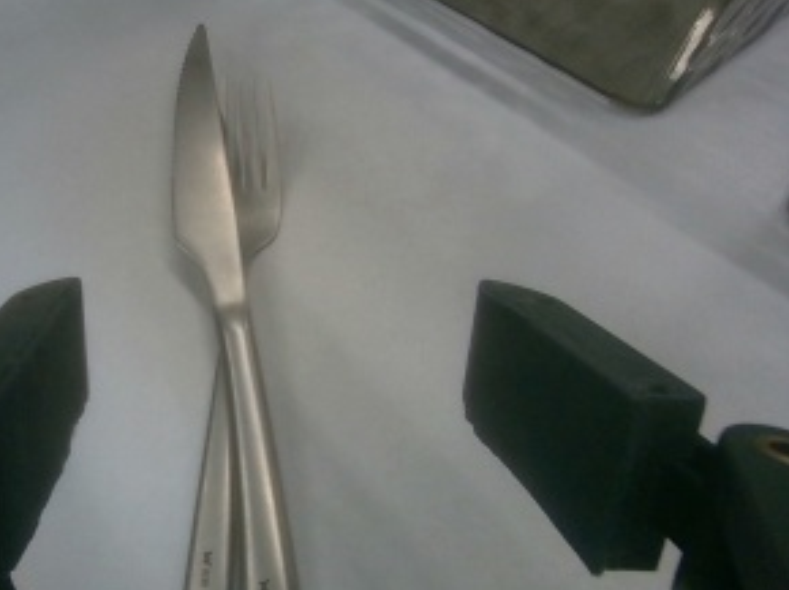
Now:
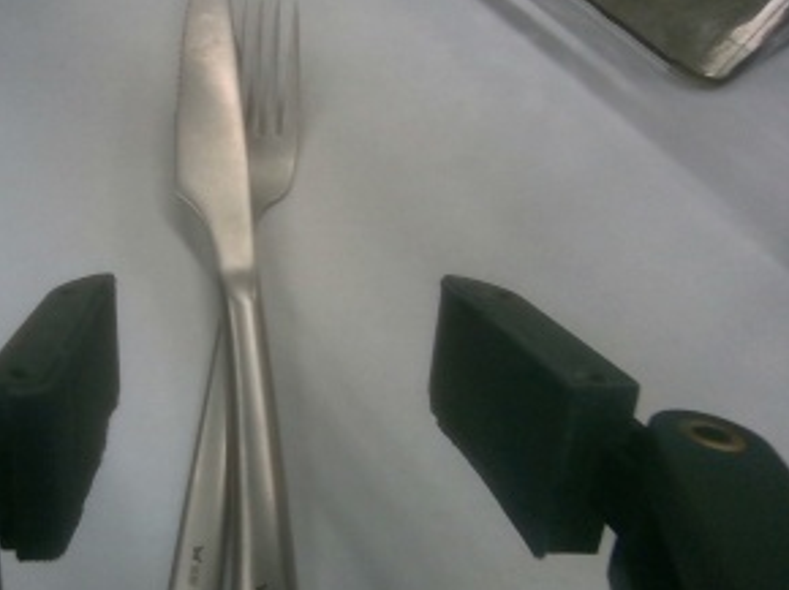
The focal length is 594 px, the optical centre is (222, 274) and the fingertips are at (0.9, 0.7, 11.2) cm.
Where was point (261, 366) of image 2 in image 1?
[255, 386]
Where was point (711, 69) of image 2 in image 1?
[649, 98]
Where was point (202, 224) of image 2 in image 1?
[199, 269]
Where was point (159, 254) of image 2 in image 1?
[164, 299]
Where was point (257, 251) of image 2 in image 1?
[247, 288]
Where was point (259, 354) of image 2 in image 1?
[254, 377]
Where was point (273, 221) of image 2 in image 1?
[263, 263]
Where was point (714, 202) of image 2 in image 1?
[662, 212]
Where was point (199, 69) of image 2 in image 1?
[190, 139]
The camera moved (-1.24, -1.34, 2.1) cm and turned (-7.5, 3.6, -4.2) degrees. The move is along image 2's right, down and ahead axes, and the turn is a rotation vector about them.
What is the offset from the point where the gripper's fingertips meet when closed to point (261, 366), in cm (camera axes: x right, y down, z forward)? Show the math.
Match in image 1: (255, 386)
Lens distortion: small
Corrected for the turn = (255, 386) rotated by (7.5, -3.6, 4.2) degrees = (212, 308)
Parallax in y = 308 − 366 = -58 px
Pixels from centre = 308 − 274 = 34 px
Depth = (focal length × move down − pixels from centre × move ahead) / parallax = (594 × (-1.34) − 34 × 2.1) / (-58) = (-795.96 − 71.4) / (-58) = -867.36 / (-58) = 15.0 cm
Right of the camera = (x − centre x) × depth / focal length = (261 − 222) × 15.0 / 594 = 1.0 cm
Down from the camera = (y − centre y) × depth / focal length = (366 − 274) × 15.0 / 594 = 2.3 cm
From the fingertips = (right, down, depth) − fingertips = (1.0, 2.3, 15.0) − (0.9, 0.7, 11.2) = (0.1, 1.6, 3.8) cm
Would the fingertips close on that exact spot? no
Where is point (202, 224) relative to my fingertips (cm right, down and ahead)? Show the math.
Match in image 1: (199, 269)
Lens distortion: small
Corrected for the turn = (199, 269) rotated by (7.5, -3.6, 4.2) degrees = (164, 187)
Parallax in x = 164 − 202 = -38 px
Pixels from centre = 164 − 222 = -58 px
Depth = (focal length × move right − pixels from centre × move ahead) / parallax = (594 × (-1.24) − (-58) × 2.1) / (-38) = (-736.56 − (-121.8)) / (-38) = -614.76 / (-38) = 16.2 cm
Right of the camera = (x − centre x) × depth / focal length = (202 − 222) × 16.2 / 594 = -0.5 cm
Down from the camera = (y − centre y) × depth / focal length = (224 − 274) × 16.2 / 594 = -1.4 cm
From the fingertips = (right, down, depth) − fingertips = (-0.5, -1.4, 16.2) − (0.9, 0.7, 11.2) = (-1.4, -2.1, 5.0) cm
Would the fingertips close on that exact spot? no
